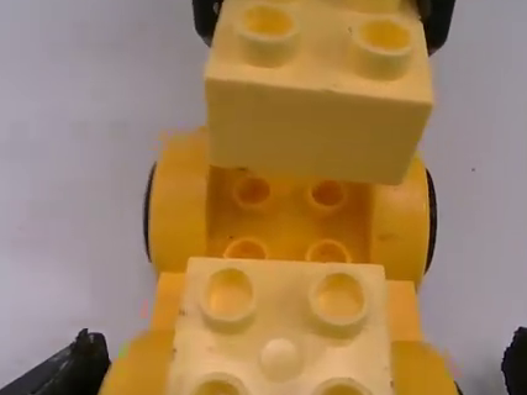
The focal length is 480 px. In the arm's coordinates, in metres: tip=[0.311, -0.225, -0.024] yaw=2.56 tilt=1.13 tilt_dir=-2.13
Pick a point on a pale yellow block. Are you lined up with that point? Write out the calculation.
Pale yellow block: at (280, 358)
Going straight down, the gripper lands at: (299, 359)
Error right in the image ≈ -0.002 m
Error up in the image ≈ -0.008 m
Image right, in the arm's axes = (cos(yaw), sin(yaw)) = (cos(2.56), sin(2.56)) = (-0.836, 0.549)
Image up, in the arm's axes = (-sin(yaw), cos(yaw)) = (-0.549, -0.836)
Move = error right * image right + error up * image up = -0.002 * (-0.836, 0.549) + (-0.008) * (-0.549, -0.836) = (0.006, 0.006) m
Target = tip + move = (0.311, -0.225) + (0.006, 0.006) = (0.317, -0.219) m
Distance to move = sqrt(0.006^2 + 0.006^2) = 0.008 m
Lined up (within 0.02 m)? 0.008 < 0.02, so yes
